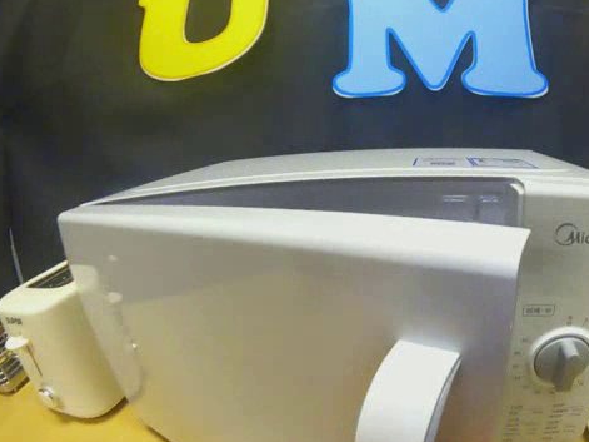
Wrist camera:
Operator: From this vantage point, how far off is the cream toaster at pixel (58, 354)? Answer in mm. Digits only.
Robot: 354
Operator: From this vantage point, how far off is the white microwave at pixel (570, 248)? Answer in mm. Digits only.
Robot: 166
Operator: From this vantage point, how far off is point (198, 54)? Answer in mm. Digits only.
Robot: 695
Operator: From this vantage point, how far off is point (195, 123)? Answer in mm. Digits only.
Robot: 720
Operator: From this vantage point, how far off is point (588, 83)? Answer in mm. Digits only.
Robot: 496
Operator: From this vantage point, how far off is point (389, 105)? Answer in mm. Digits only.
Robot: 622
Operator: If I'm looking through this camera, how far away is point (430, 84)? Answer in mm. Digits only.
Robot: 593
